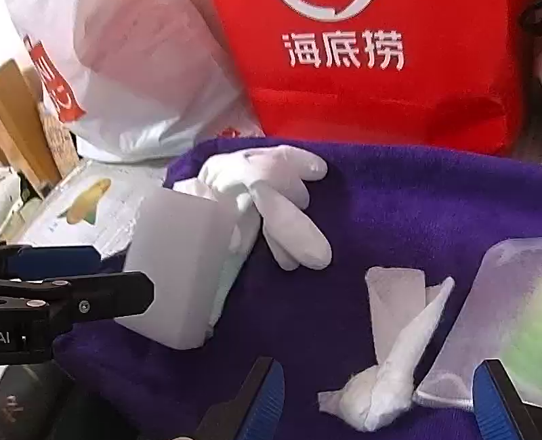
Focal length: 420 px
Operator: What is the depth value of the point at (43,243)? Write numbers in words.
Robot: sixteen inches
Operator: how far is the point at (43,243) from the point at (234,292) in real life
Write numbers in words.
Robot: eleven inches
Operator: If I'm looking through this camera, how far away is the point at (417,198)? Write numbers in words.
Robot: ten inches
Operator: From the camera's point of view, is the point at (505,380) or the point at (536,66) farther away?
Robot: the point at (536,66)
